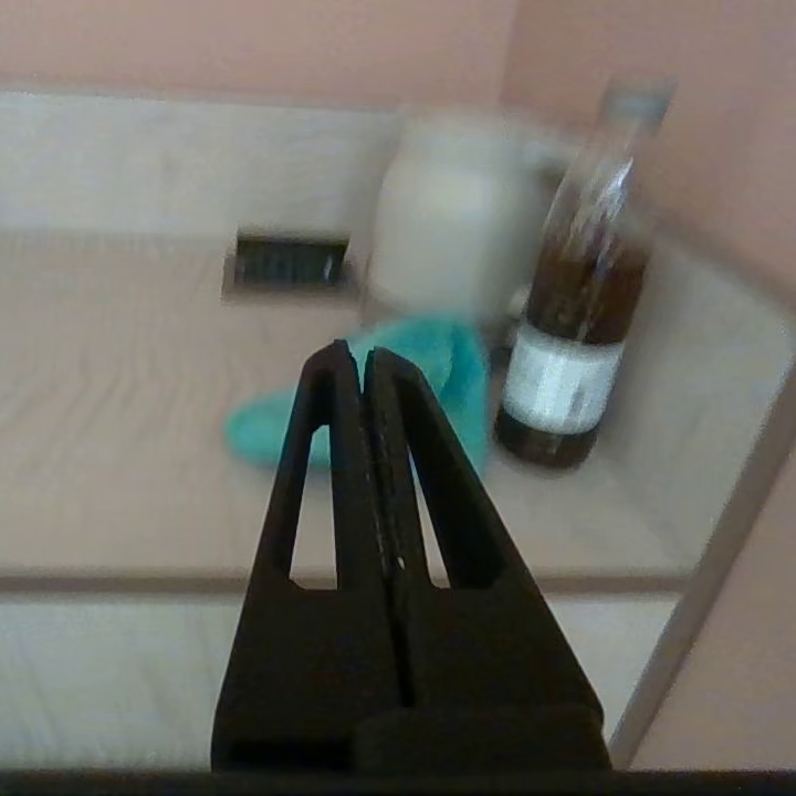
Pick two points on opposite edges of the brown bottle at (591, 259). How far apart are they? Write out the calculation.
Actual size ≈ 22.2 cm
Edges: (540, 464), (636, 85)
Size in the image = sqrt((636 - 540)^2 + (464 - 85)^2) = 391 px
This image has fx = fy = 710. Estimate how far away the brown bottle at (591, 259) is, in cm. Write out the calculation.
Depth = focal length * actual size / size in the image = 710 * 22.2 / 391 = 40.3 cm
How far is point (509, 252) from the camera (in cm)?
51.4
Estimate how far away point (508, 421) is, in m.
0.456
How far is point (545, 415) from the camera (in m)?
0.433
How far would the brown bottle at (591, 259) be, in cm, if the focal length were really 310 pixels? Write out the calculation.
Depth = focal length * actual size / size in the image = 310 * 22.2 / 391 = 17.6 cm
